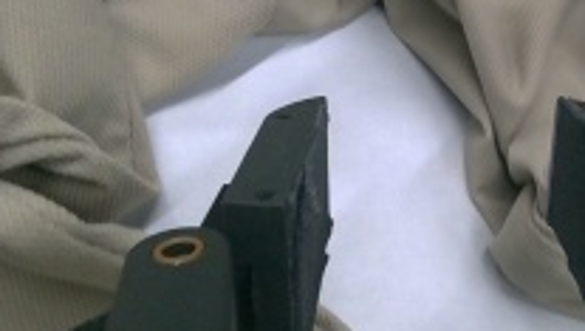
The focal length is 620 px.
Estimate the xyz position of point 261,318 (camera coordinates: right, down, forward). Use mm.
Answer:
(-4, 19, 81)

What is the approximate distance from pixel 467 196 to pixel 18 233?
11.2 cm

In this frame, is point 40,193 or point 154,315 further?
point 40,193

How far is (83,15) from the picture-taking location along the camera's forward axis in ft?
0.448

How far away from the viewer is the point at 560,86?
16.8 cm

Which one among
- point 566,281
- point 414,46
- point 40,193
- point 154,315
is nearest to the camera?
point 154,315

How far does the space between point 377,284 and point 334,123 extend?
0.045 meters

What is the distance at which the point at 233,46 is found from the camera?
0.163m

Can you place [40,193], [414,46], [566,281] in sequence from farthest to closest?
[414,46] > [566,281] > [40,193]

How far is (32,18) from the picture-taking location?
0.131 metres

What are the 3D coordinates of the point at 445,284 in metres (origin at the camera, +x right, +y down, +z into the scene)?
(0.040, 0.031, 0.157)

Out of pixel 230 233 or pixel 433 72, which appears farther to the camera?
pixel 433 72

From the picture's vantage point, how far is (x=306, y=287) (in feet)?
0.292

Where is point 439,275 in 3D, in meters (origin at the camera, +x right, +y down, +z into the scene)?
(0.039, 0.029, 0.158)

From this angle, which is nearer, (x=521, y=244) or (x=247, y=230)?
(x=247, y=230)

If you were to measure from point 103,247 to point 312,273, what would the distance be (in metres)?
0.046

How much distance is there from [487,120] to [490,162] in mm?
12

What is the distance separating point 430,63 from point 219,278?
12.9 centimetres

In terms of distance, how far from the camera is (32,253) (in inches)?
4.47

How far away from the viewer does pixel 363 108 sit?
0.570 feet

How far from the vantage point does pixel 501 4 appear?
16.6 cm

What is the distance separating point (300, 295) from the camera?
8.4 centimetres
